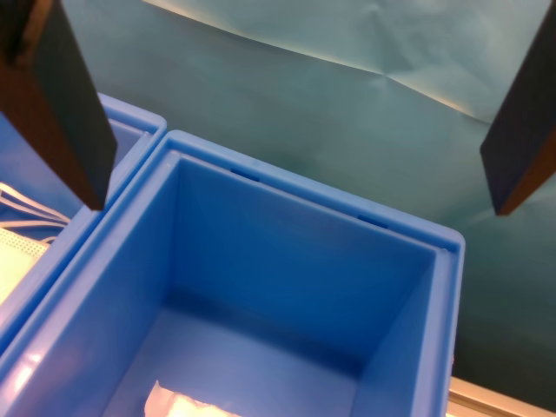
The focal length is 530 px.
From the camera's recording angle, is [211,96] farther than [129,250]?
Yes

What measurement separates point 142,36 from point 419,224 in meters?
0.262

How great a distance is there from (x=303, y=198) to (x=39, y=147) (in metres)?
0.169

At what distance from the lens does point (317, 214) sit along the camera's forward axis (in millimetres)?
259

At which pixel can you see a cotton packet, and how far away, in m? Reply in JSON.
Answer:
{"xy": [182, 404], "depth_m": 0.304}

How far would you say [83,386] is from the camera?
244mm

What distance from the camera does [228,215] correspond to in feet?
0.913

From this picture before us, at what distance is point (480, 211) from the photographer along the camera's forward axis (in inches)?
17.39

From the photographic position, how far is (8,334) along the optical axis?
18.7cm

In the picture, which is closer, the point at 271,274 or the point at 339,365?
the point at 271,274

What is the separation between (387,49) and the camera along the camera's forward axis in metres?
0.375

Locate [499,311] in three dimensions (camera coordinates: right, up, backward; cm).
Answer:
(20.6, -9.8, -50.9)

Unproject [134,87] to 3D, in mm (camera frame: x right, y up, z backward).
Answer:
(-118, 97, -434)

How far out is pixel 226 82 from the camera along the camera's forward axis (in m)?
0.416

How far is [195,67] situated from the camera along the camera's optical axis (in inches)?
16.22

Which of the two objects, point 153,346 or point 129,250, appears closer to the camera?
point 129,250

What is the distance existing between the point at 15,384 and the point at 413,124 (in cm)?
31.8

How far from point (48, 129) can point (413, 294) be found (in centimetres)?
21.6
